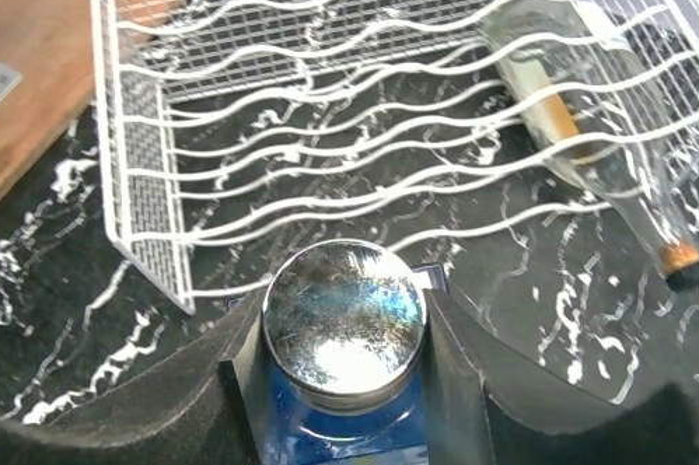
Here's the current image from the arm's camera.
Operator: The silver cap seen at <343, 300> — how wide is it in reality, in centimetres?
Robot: 3.5 centimetres
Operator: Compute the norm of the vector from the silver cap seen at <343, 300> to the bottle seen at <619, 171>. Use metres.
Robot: 0.374 metres
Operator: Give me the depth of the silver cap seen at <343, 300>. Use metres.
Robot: 0.137 metres
